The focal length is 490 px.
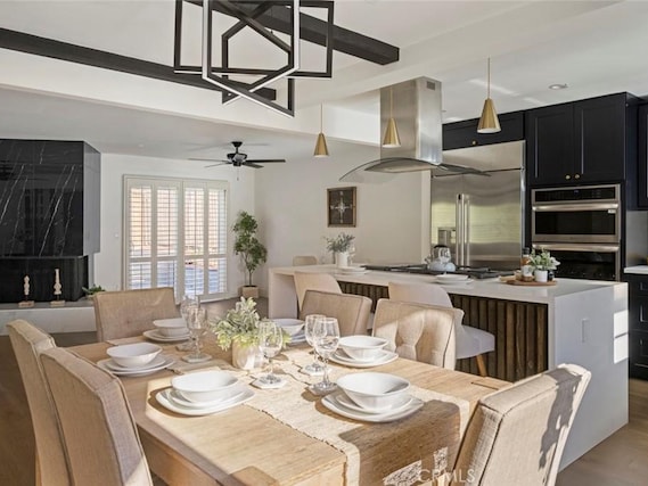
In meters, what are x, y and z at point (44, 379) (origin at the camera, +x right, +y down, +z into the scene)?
(-0.83, 0.40, 1.44)

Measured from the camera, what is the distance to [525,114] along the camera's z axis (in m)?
5.05

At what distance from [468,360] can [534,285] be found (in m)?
0.69

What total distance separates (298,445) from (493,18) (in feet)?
9.05

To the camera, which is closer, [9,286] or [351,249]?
[351,249]

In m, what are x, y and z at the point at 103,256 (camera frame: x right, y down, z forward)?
(-3.52, 0.22, 7.79)

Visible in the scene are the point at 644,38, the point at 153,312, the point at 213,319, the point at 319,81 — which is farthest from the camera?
the point at 319,81

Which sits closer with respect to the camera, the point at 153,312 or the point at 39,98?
the point at 153,312

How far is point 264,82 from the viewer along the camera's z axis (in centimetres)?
196

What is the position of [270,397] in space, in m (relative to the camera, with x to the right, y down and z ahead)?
(-0.16, 0.47, 1.48)

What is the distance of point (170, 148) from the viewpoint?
7172 mm

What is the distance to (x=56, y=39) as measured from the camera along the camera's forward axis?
3.31 meters

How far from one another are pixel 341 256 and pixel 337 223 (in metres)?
3.66

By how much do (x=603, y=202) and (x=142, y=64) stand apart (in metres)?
4.13

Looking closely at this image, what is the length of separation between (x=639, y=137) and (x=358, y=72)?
275cm

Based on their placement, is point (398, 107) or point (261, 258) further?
point (261, 258)

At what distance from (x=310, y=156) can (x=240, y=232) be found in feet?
7.34

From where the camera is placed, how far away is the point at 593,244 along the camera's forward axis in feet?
15.0

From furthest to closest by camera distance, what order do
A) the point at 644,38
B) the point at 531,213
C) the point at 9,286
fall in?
the point at 9,286
the point at 531,213
the point at 644,38

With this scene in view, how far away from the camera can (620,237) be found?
4.40 meters

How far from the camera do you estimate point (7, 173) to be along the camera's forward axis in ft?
21.0

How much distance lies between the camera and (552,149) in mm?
4852

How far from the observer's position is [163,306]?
2690 mm
